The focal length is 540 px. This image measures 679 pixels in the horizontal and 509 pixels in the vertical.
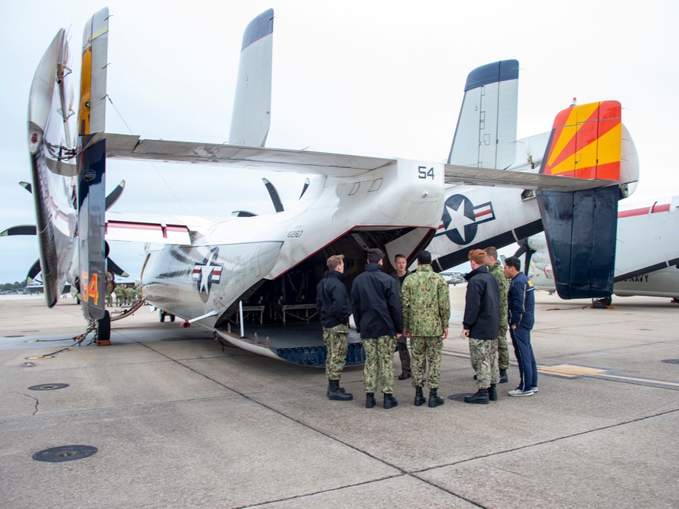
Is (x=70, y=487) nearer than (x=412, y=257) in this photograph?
Yes

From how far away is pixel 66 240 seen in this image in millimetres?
9721

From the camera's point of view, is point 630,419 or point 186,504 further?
point 630,419

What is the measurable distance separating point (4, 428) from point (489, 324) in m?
4.92

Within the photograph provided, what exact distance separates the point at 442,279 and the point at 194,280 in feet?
20.0

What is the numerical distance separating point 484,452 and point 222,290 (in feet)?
19.9

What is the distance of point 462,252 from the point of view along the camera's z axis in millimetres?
12421

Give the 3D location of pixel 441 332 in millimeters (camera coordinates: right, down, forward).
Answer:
(1104, 847, 5777)

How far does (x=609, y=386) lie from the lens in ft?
20.9

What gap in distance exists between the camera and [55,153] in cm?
736

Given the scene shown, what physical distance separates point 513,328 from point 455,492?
3172 millimetres

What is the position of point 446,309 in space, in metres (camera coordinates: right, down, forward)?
(1.16, 0.59, 5.82)

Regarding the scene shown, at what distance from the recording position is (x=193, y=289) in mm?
10551

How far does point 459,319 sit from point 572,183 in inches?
388

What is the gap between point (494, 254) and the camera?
22.0 feet

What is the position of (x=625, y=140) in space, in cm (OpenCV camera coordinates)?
(452, -181, 842)

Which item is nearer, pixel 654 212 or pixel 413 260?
pixel 413 260

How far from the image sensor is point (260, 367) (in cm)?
850

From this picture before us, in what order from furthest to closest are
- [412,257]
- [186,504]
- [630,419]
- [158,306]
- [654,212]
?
[654,212], [158,306], [412,257], [630,419], [186,504]

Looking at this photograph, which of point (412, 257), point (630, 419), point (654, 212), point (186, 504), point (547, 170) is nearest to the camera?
point (186, 504)

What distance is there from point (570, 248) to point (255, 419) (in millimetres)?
5824

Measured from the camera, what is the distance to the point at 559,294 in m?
8.89

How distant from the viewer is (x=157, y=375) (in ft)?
25.9
